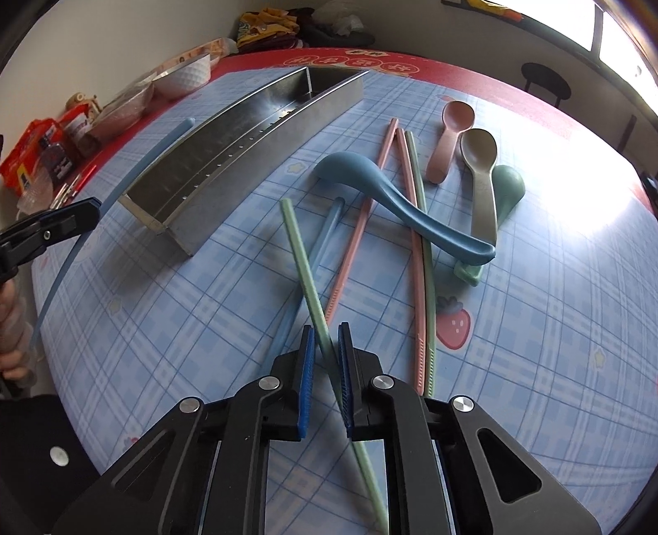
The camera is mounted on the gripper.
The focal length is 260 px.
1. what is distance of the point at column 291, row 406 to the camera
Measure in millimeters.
71
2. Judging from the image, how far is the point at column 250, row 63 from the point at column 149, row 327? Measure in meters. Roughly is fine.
0.65
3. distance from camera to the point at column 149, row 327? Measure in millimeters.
140
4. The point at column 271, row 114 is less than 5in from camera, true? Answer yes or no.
No
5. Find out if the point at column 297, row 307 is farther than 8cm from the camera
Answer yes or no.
Yes
